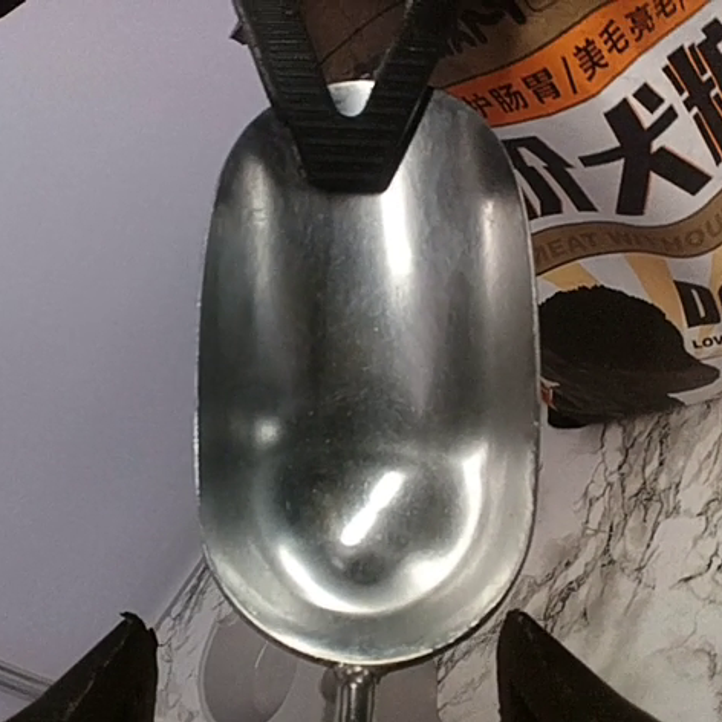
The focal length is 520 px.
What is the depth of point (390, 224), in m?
0.092
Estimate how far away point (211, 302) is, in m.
0.087
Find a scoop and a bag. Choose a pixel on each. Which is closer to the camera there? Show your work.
Scoop: at (366, 421), depth ≈ 8.8 cm
Bag: at (644, 118), depth ≈ 12.4 cm
Compare the depths: 8.8 < 12.4
Closer: scoop
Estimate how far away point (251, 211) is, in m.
0.090
